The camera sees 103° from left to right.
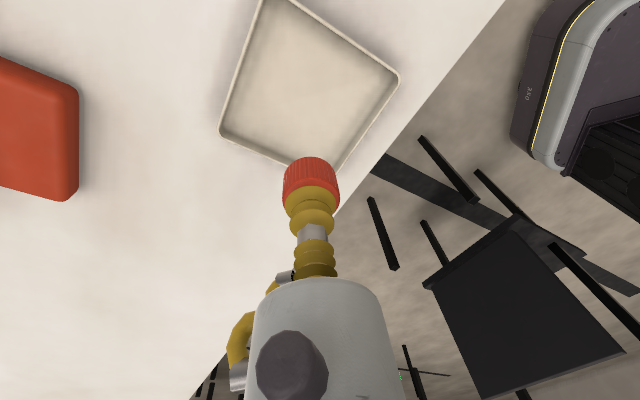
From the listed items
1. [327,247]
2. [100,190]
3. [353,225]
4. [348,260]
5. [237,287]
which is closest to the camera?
[327,247]

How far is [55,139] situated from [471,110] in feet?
4.073

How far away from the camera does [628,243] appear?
1748 millimetres

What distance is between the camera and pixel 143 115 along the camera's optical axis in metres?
0.249

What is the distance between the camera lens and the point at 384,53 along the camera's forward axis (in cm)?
23.0

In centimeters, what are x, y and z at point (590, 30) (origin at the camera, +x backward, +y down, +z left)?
(-69.2, -45.9, -73.3)

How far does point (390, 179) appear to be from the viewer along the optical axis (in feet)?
4.095

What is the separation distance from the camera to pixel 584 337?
23.41 inches

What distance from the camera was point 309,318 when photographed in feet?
0.201

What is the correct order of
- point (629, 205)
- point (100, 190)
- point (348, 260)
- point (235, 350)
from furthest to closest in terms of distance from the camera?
point (348, 260), point (629, 205), point (100, 190), point (235, 350)

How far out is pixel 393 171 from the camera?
121.9 centimetres

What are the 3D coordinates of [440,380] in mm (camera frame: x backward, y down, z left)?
(-3473, 2454, -1639)

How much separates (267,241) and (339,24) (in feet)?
0.918

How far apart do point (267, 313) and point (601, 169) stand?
48.40 inches

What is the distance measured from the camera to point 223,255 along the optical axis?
1.275ft

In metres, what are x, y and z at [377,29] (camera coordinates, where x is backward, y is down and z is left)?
(-0.218, -0.146, -0.049)

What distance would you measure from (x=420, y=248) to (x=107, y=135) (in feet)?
5.401

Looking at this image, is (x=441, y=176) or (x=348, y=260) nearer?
(x=441, y=176)

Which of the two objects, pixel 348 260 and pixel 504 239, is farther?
pixel 348 260

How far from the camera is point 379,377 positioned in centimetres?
5.5

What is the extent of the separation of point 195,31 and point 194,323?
0.514 meters

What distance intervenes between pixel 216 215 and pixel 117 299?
282 mm
